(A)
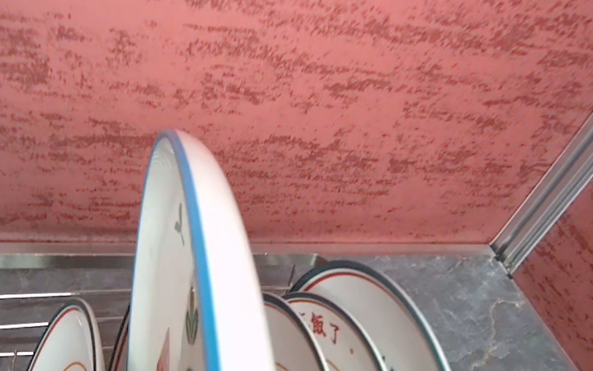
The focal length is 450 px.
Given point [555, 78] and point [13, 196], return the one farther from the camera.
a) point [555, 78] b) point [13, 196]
a
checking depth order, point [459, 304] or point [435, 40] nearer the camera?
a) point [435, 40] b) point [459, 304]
a
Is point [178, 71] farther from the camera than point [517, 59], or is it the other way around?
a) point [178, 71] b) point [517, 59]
b
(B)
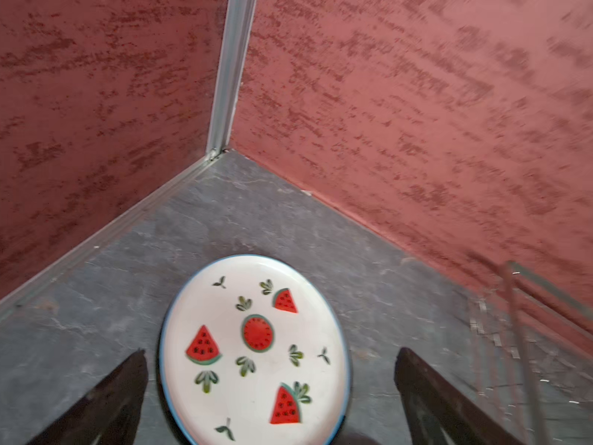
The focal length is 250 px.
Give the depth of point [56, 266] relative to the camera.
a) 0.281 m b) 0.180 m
a
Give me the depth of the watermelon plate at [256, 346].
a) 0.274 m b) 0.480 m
a
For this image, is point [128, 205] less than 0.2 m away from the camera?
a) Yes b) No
b
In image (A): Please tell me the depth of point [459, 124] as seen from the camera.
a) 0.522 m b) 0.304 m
a
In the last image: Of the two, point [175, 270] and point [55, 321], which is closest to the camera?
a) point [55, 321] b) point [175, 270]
a
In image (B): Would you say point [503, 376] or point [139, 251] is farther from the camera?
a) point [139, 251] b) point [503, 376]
b
